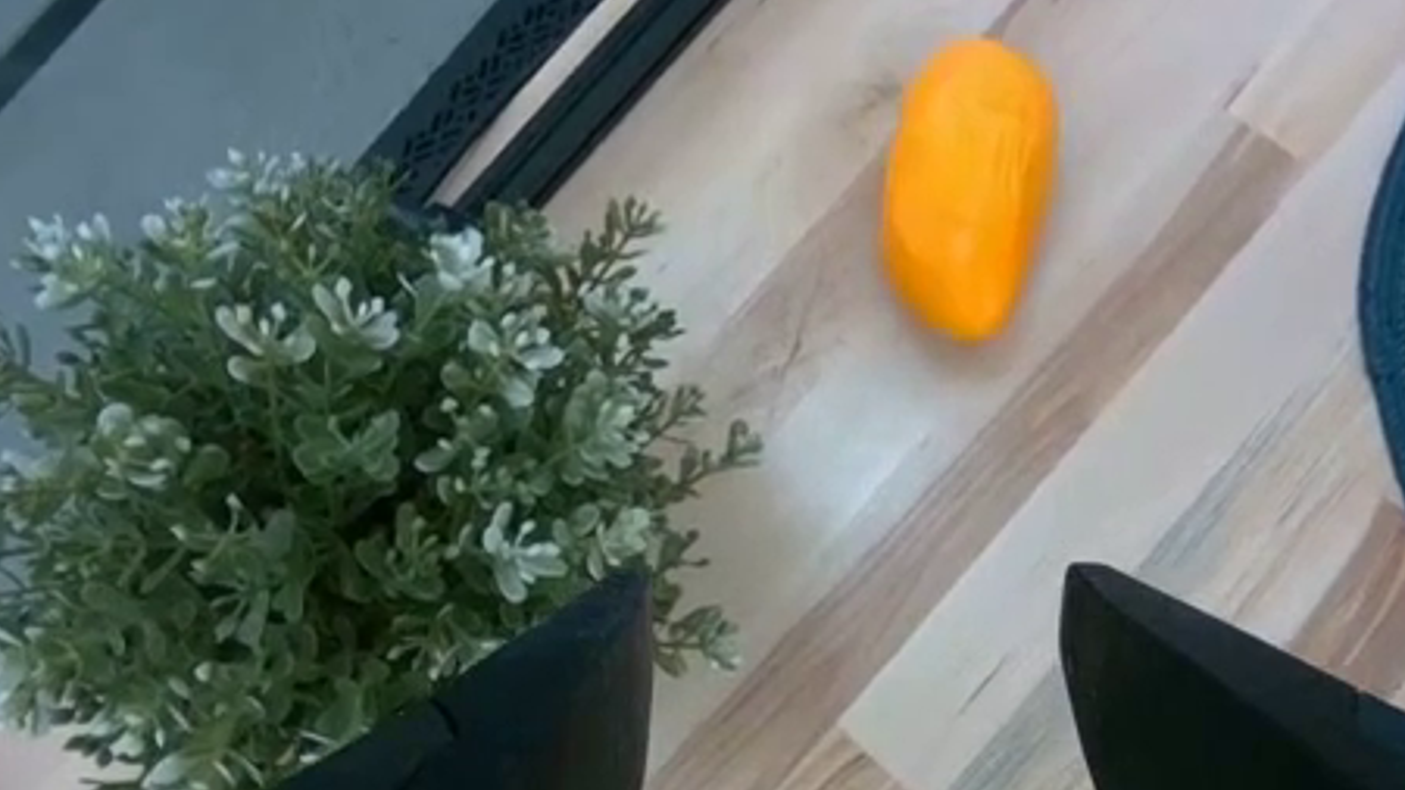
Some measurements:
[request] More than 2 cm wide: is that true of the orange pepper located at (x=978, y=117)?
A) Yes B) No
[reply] A
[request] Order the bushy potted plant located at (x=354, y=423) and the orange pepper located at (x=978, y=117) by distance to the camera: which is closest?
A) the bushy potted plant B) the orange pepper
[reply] A
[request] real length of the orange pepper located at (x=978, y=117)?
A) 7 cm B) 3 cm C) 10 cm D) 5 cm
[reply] C
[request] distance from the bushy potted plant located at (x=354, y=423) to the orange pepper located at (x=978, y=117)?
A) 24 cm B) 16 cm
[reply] A
